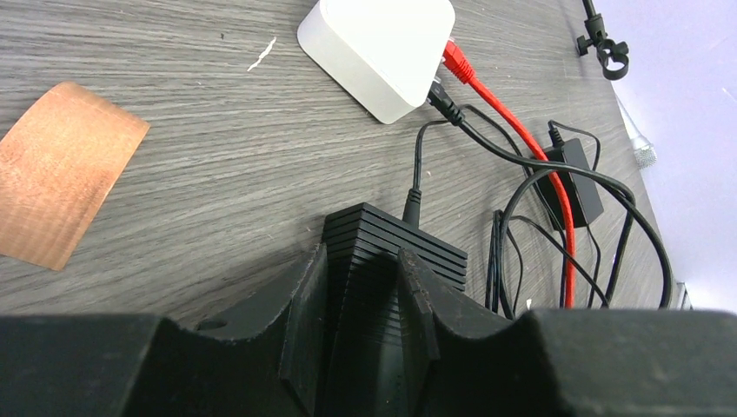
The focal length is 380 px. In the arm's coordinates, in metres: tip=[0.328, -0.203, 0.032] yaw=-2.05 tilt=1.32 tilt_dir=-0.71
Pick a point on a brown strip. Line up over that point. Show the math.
Brown strip: at (69, 143)
Where the gripper would land: (362, 255)
Error right in the picture ≈ -0.097 m
Error up in the picture ≈ 0.016 m
Picture right, in the arm's axes = (cos(yaw), sin(yaw)) = (cos(-2.05), sin(-2.05)) = (-0.461, -0.887)
Picture up, in the arm's axes = (-sin(yaw), cos(yaw)) = (0.887, -0.461)
Move = error right × picture right + error up × picture up = -0.097 × (-0.461, -0.887) + 0.016 × (0.887, -0.461) = (0.059, 0.079) m
New position = tip + move = (0.328, -0.203) + (0.059, 0.079) = (0.387, -0.124) m
Length of the move = √(0.059² + 0.079²) = 0.099 m
Lined up before moving (within 0.02 m)? 0.099 ≥ 0.02, so no
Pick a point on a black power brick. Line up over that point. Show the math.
Black power brick: at (569, 154)
Where the gripper would land: (362, 255)
Error right in the picture ≈ 0.220 m
Error up in the picture ≈ 0.120 m
Picture right, in the arm's axes = (cos(yaw), sin(yaw)) = (cos(-2.05), sin(-2.05)) = (-0.461, -0.887)
Picture up, in the arm's axes = (-sin(yaw), cos(yaw)) = (0.887, -0.461)
Move = error right × picture right + error up × picture up = 0.220 × (-0.461, -0.887) + 0.120 × (0.887, -0.461) = (0.005, -0.250) m
New position = tip + move = (0.328, -0.203) + (0.005, -0.250) = (0.333, -0.453) m
Length of the move = √(0.005² + (-0.250)²) = 0.250 m
Lined up before moving (within 0.02 m)? 0.250 ≥ 0.02, so no
